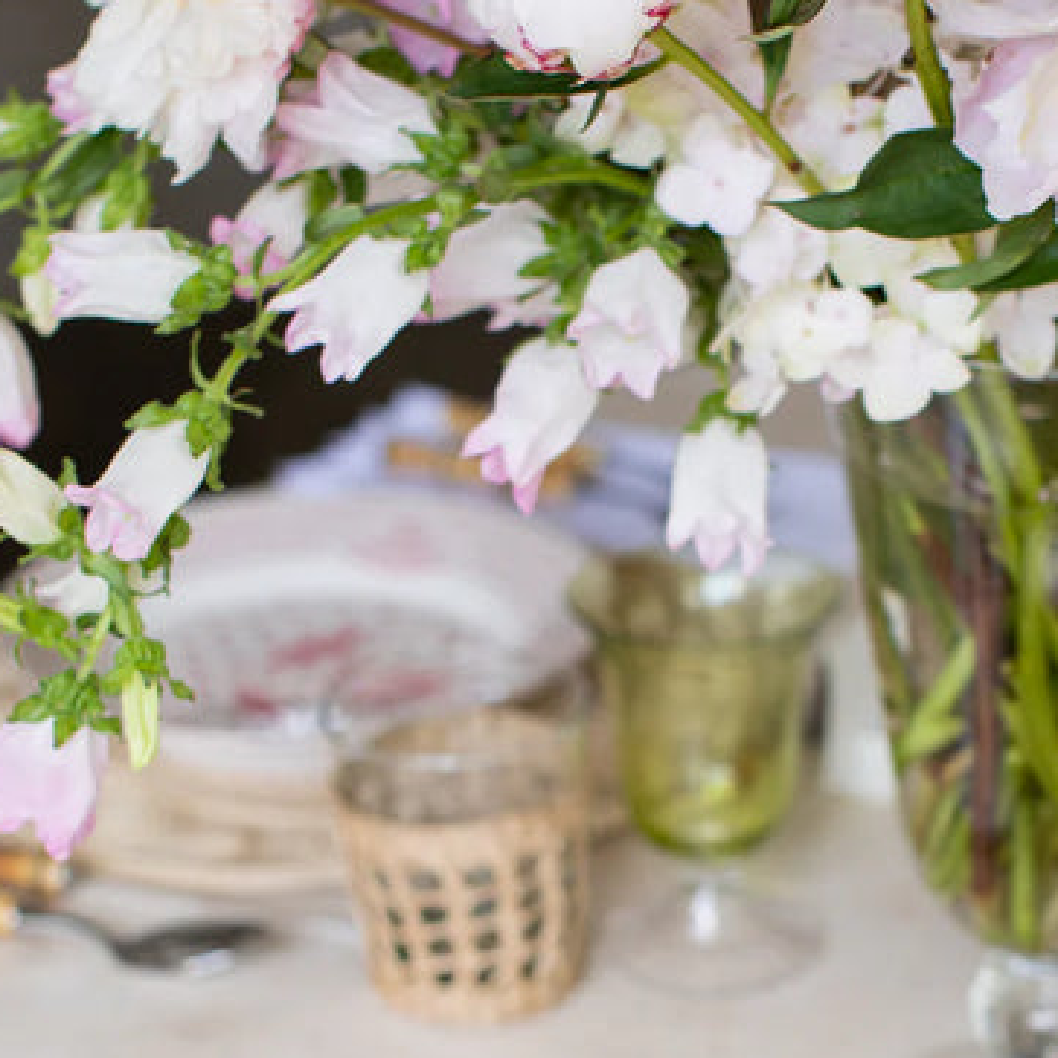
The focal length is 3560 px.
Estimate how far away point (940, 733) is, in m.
1.171
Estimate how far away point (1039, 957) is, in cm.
120.3
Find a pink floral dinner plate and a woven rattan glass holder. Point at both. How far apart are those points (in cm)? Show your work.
Pink floral dinner plate: pixel (356, 617), depth: about 156.1 cm
Woven rattan glass holder: pixel (469, 858), depth: about 127.3 cm
Offset in the image plane: about 12.4 cm
Depth offset = 156.1 - 127.3 = 28.8 cm
Distance = sqrt(offset in the image plane^2 + depth offset^2) = sqrt(12.4^2 + 28.8^2) = 31.4 cm
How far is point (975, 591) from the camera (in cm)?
113.4
